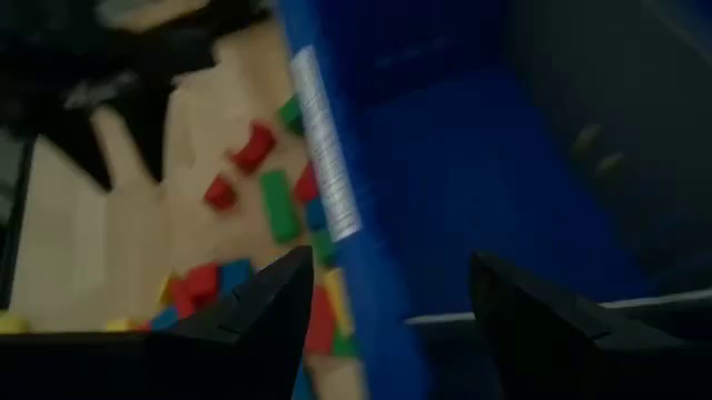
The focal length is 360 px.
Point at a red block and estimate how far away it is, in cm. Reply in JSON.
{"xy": [323, 322], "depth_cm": 33.9}
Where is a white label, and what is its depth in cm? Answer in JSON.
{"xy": [323, 139], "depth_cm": 20.2}
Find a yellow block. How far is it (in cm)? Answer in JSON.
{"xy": [13, 323], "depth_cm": 39.2}
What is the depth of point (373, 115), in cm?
44.1
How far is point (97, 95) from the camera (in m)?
0.260
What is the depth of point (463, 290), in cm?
33.9
